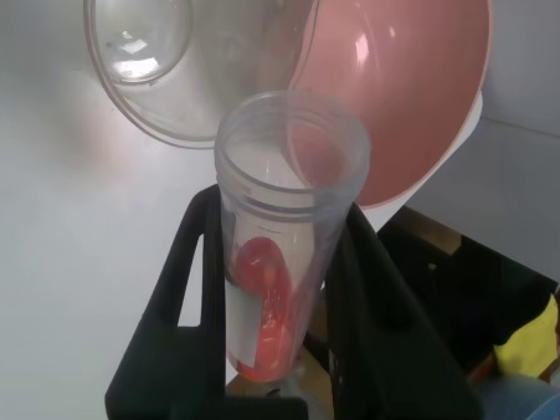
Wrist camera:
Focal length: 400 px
- What's the range from the camera to point (85, 177)?
- 0.225 m
- Please compare point (82, 302) and point (91, 127) and say which is nearer to the camera.
- Point (91, 127)
- Distance from point (91, 127) to point (173, 225)?
- 0.086 m
- What's the distance between point (545, 101) and point (85, 177)?
- 0.374 m
